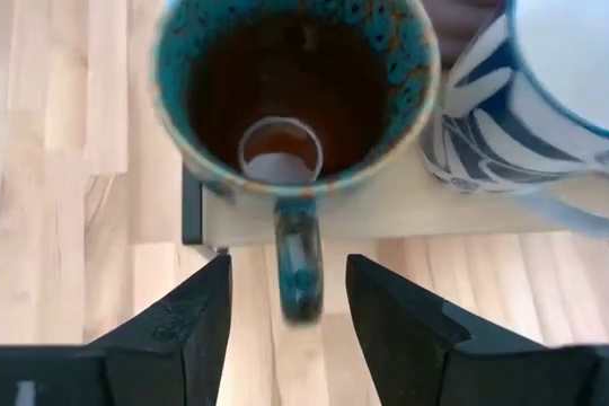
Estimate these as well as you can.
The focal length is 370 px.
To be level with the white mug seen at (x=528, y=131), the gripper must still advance 5 centimeters.
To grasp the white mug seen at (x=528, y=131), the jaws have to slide right.
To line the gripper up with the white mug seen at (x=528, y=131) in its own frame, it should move 9 centimeters to the right and 3 centimeters up.
